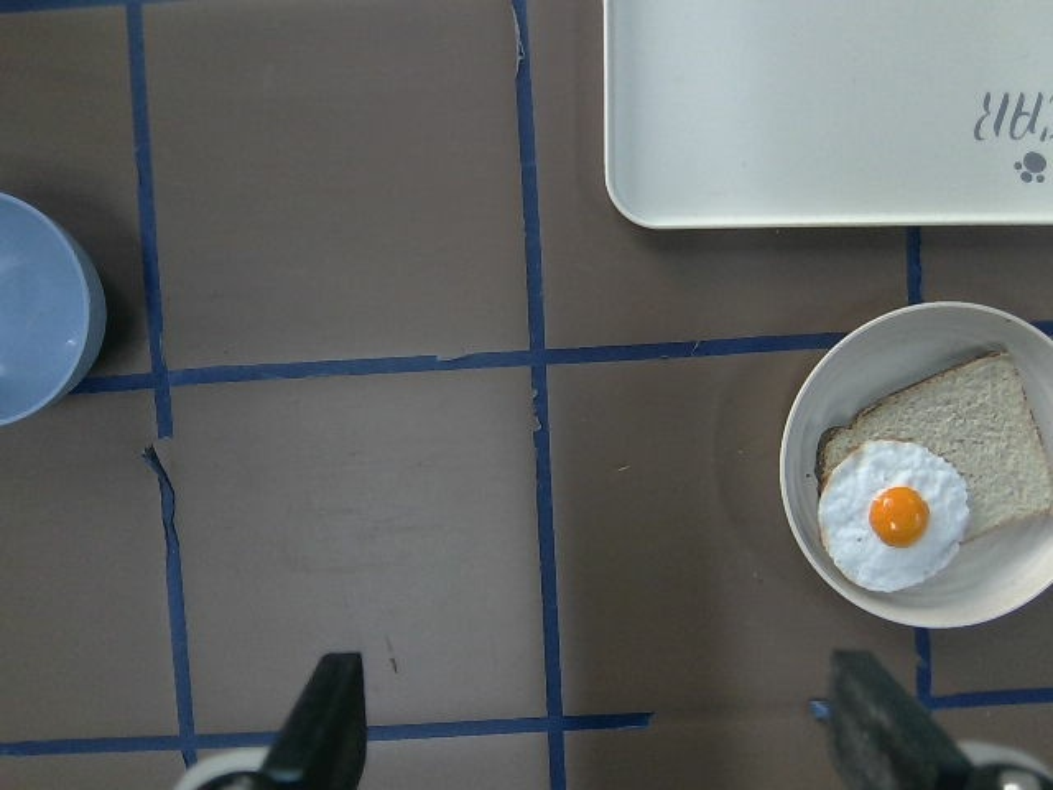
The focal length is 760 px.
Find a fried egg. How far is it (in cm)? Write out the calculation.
Position in the image: (894, 502)
Opposite edges: (860, 585), (923, 446)
Size in pixels = √((923 - 860)² + (585 - 446)²) = 153 px
True size ≈ 9.3 cm
Distance from the camera = focal length · true size / size in pixels = 760 · 9.3 / 153 = 46.2 cm
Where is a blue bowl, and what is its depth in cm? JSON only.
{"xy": [53, 303], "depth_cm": 47.9}
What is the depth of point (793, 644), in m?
0.49
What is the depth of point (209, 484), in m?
0.49
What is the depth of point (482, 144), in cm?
48.1
